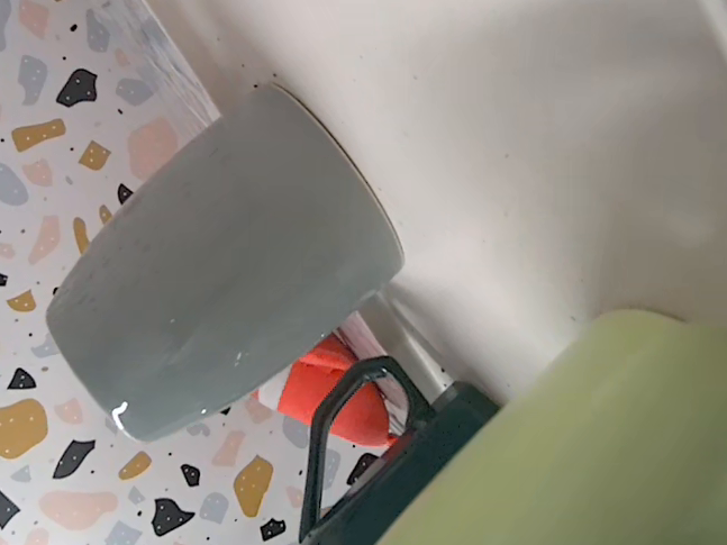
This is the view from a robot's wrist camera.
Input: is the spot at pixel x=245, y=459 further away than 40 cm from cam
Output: yes
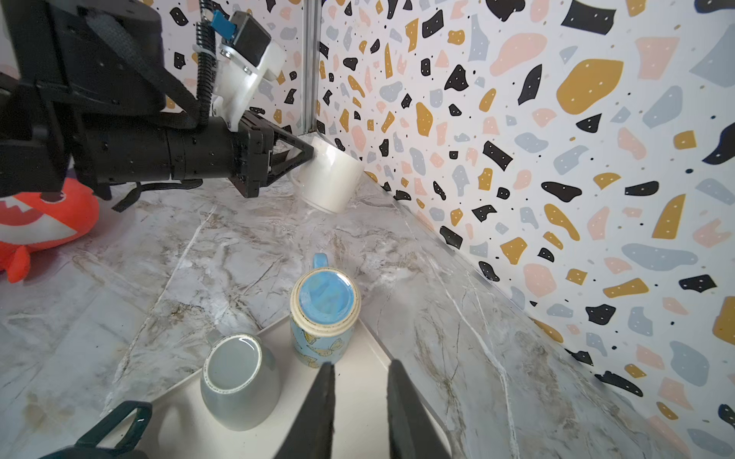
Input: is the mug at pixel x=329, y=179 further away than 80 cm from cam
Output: no
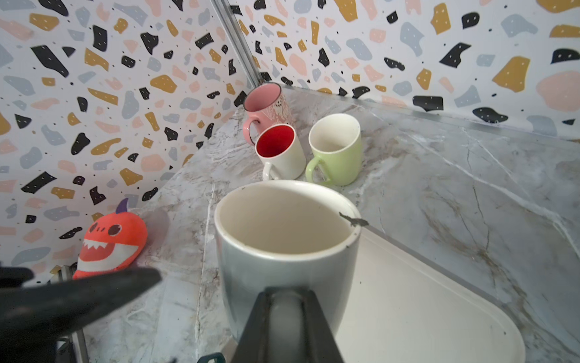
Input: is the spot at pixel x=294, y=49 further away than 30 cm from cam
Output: yes
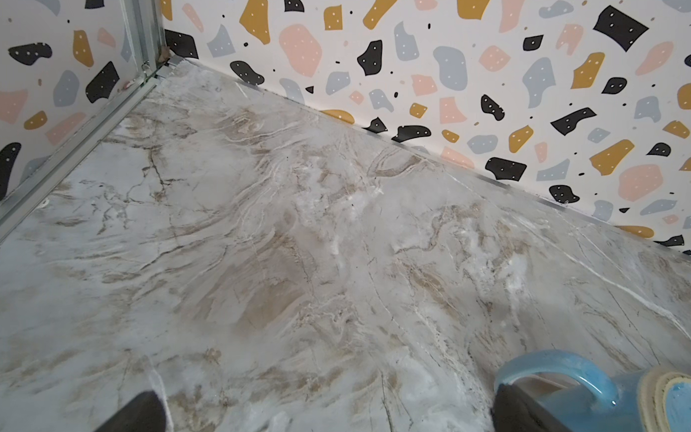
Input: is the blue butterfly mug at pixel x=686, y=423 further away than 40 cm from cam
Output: no
